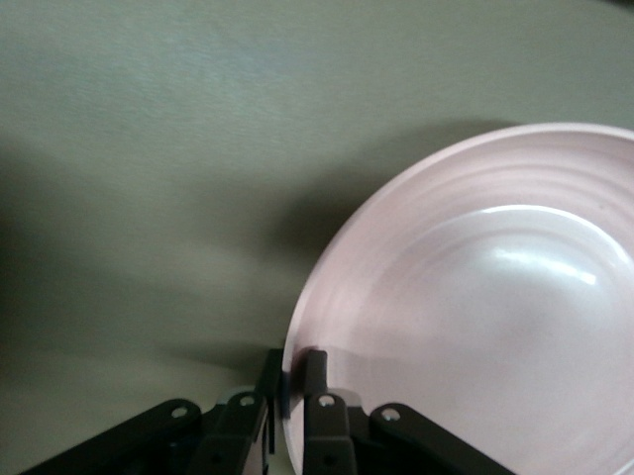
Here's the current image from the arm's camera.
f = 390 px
Input: Is the camera more than 10 centimetres away from point column 508, row 437? True or false?
Output: true
Input: How far is point column 254, row 441 to point column 180, row 42? (Unit: cm) No need to be exact. Spell it out.
Output: fourteen centimetres
Input: Distance of point column 188, row 371 from the lens? (Unit: cm) No need to be exact. Spell it out.
Output: seventeen centimetres
Input: How far from the camera would you say point column 346, row 383 is? (Unit: cm) No need to be exact. Spell it out.
Output: seventeen centimetres
